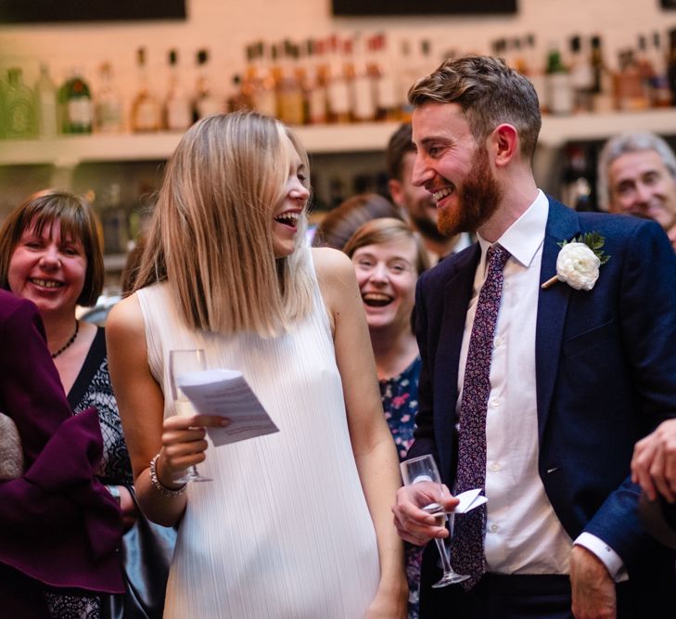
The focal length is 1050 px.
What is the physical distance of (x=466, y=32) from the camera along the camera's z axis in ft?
19.5

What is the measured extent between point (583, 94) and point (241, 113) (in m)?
3.93

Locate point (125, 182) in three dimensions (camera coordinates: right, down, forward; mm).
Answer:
(-1131, -677, 5586)

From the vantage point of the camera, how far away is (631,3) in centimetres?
614

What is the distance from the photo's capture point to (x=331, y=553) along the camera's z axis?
2.12 metres

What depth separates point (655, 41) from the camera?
233 inches

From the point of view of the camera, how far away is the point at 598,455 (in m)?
2.06

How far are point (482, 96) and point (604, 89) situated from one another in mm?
3840

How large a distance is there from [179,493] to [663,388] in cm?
97

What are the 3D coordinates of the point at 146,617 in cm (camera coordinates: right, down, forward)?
(-48, 78, 264)

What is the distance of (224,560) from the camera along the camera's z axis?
2086 mm

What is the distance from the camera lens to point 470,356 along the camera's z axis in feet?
7.36

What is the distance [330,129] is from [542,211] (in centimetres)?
318

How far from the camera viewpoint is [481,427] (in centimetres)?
217

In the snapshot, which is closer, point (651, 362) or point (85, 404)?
point (651, 362)

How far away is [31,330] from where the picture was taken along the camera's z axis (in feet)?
7.24

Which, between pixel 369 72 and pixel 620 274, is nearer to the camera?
pixel 620 274

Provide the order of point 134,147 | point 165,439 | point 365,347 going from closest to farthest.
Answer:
point 165,439, point 365,347, point 134,147

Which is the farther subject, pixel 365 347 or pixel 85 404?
pixel 85 404

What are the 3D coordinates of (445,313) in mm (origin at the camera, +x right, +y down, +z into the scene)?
(243, 8, 2373)

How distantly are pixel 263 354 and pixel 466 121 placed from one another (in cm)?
67

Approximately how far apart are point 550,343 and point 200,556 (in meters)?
0.82

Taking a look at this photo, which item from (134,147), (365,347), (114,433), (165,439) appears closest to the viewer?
(165,439)
